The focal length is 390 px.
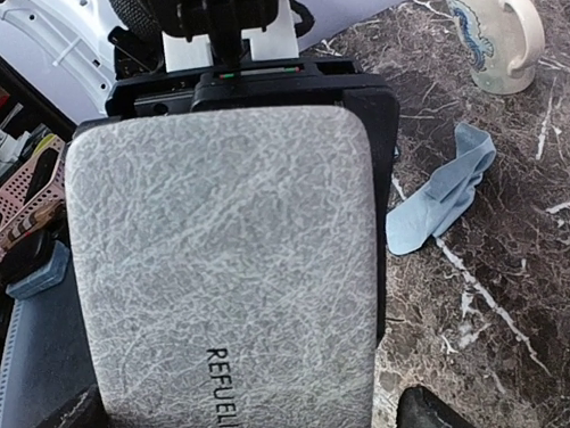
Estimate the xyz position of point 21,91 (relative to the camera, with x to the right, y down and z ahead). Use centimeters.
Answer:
(-45.8, -21.7, 55.0)

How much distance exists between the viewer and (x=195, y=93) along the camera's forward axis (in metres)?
0.126

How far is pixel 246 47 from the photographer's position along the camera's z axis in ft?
0.457

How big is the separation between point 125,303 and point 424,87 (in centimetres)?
42.4

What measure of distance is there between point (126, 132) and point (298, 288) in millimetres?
47

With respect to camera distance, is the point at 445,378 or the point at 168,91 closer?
the point at 168,91

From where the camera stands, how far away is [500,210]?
29.8 centimetres

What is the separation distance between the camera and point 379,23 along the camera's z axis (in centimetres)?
52.8

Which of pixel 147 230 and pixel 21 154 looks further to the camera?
pixel 21 154

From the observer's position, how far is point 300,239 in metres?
0.077

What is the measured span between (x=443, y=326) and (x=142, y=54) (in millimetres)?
287

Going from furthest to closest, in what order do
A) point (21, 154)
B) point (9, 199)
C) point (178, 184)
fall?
point (21, 154) > point (9, 199) > point (178, 184)

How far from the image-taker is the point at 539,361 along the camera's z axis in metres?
0.222

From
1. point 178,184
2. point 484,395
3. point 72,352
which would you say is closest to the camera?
point 178,184

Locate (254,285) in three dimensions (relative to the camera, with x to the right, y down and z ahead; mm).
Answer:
(-6, 14, 78)

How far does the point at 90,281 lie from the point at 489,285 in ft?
0.929

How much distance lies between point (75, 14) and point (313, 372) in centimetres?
27.6

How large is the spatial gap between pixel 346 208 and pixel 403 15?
1.803 ft

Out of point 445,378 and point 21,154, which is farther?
point 21,154

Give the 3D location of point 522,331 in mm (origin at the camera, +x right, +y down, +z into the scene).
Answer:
(174, 84, 240)

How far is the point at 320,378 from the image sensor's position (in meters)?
0.082

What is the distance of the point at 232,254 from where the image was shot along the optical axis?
76mm

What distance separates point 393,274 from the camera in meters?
0.317
